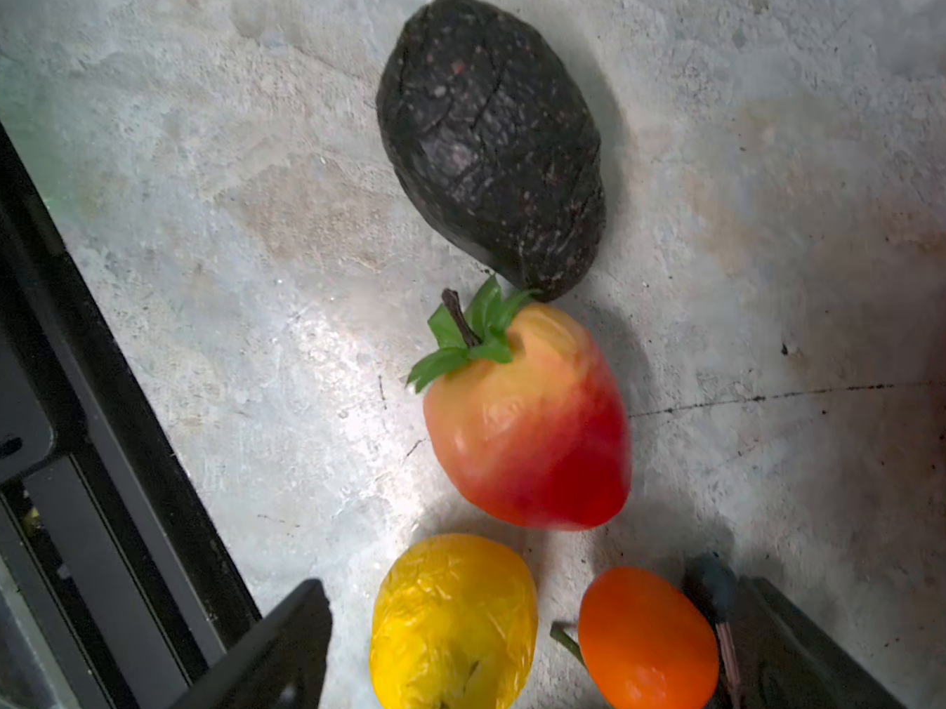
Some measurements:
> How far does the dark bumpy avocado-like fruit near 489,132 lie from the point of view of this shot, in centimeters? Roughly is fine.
12 centimeters.
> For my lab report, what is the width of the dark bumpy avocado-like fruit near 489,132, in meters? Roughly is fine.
0.05 meters.
